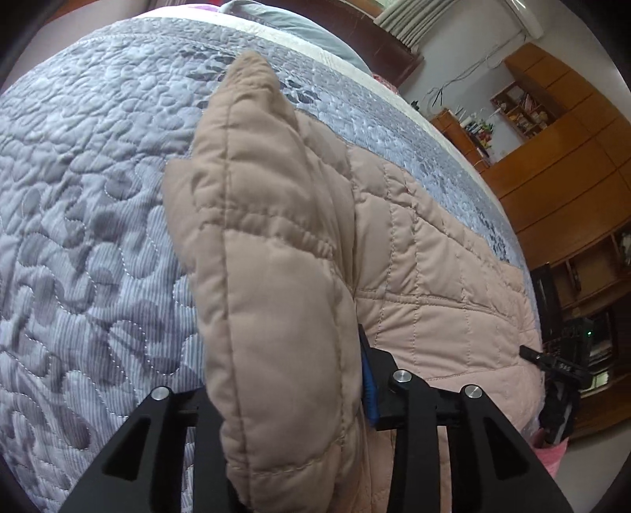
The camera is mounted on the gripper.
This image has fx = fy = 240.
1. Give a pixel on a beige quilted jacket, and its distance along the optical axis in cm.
x=414, y=276, 15.0 centimetres
